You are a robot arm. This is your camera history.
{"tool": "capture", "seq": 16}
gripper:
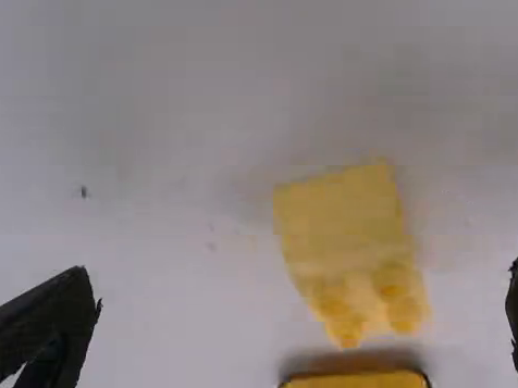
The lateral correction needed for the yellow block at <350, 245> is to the right.
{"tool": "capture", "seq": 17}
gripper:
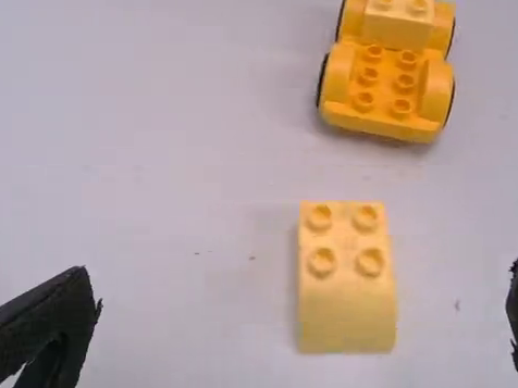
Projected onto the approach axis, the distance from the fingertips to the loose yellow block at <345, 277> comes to 39 mm.
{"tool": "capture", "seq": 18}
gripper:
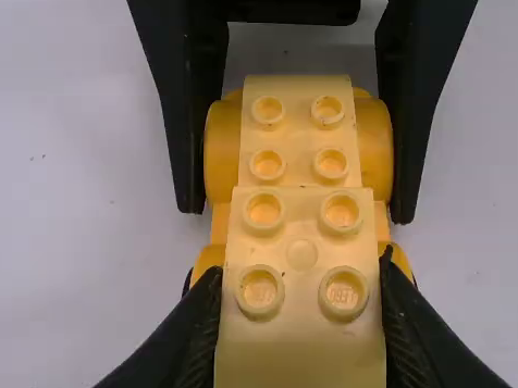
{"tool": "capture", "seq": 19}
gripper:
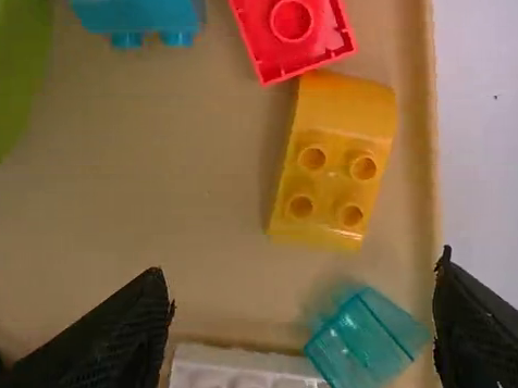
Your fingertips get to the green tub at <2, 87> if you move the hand 77 mm to the left, 36 mm up and 32 mm forward.
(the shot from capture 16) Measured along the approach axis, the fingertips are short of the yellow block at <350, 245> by 14 mm.
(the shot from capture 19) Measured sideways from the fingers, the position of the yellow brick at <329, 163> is 9 mm to the right.
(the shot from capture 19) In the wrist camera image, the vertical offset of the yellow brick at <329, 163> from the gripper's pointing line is 7 mm up.
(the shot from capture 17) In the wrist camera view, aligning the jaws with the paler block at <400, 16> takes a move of 47 mm to the right and 34 mm up.
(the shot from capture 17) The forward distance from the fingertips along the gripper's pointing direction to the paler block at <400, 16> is 135 mm.
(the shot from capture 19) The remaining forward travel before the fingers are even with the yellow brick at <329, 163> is 44 mm.
